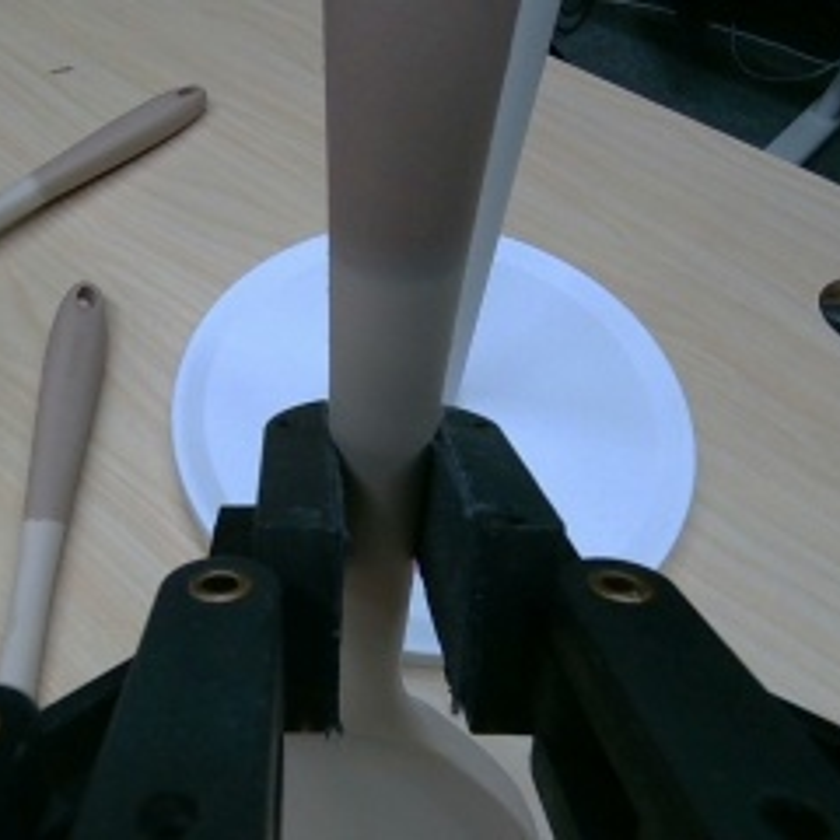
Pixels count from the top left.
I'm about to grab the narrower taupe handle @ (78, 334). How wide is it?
Close to 2.2 centimetres.
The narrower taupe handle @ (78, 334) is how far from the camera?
Depth: 32.0 centimetres.
